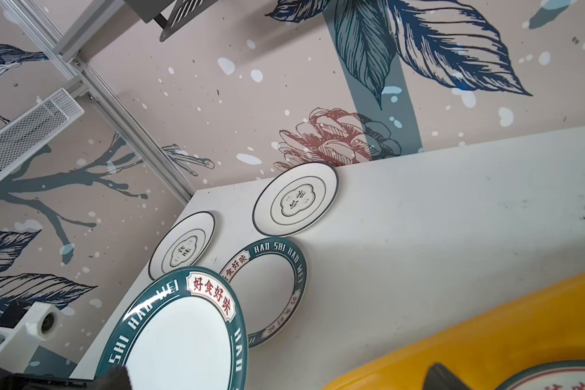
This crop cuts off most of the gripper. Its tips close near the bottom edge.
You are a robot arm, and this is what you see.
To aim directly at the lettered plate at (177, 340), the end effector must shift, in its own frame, down.
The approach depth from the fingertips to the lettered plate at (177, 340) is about 14 cm.
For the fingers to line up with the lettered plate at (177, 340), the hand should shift 10 cm left.
